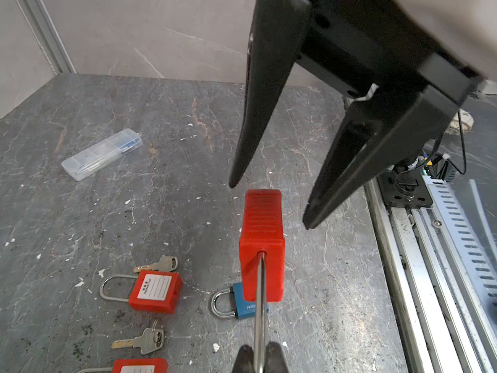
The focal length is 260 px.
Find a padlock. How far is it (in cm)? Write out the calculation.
Position in the image: (261, 238)
Opposite edges: (239, 245), (285, 245)
Size in pixels = 285 - 239 = 46 px
True size ~ 2.0 cm
Depth = focal length * true size / size in pixels = 260 * 2.0 / 46 = 11.3 cm
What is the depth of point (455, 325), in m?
0.284
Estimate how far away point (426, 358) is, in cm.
26.5
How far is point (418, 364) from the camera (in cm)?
26.2
